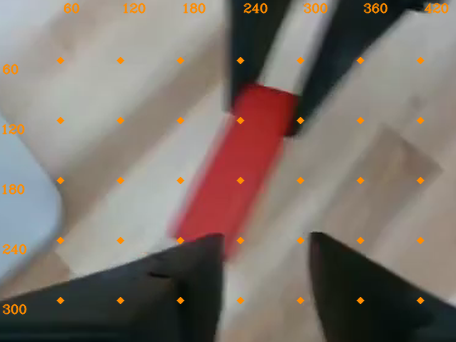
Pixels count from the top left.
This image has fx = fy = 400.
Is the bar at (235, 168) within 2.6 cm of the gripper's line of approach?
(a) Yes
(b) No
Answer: a
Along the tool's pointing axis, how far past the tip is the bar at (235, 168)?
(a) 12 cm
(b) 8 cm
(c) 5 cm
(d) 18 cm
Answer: c
